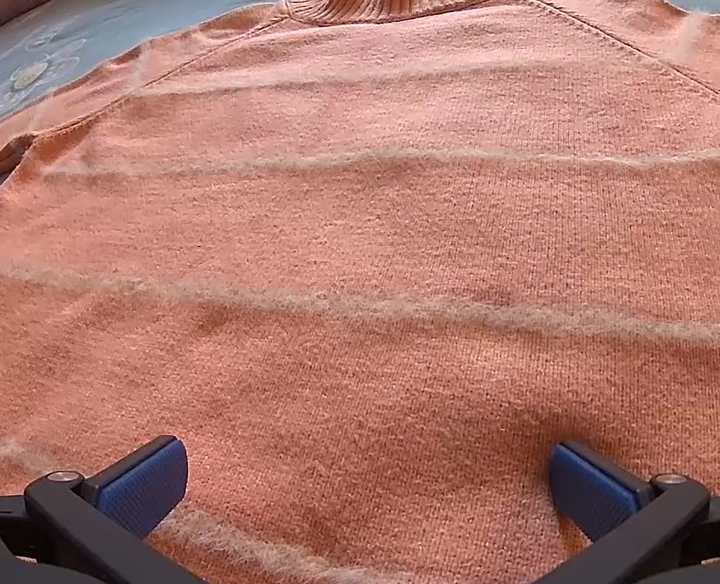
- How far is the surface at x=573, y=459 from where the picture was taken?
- Roughly 12.1 centimetres.
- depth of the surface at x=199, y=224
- Looks like 25.5 centimetres.
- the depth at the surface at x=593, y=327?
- I'd estimate 16.8 centimetres.
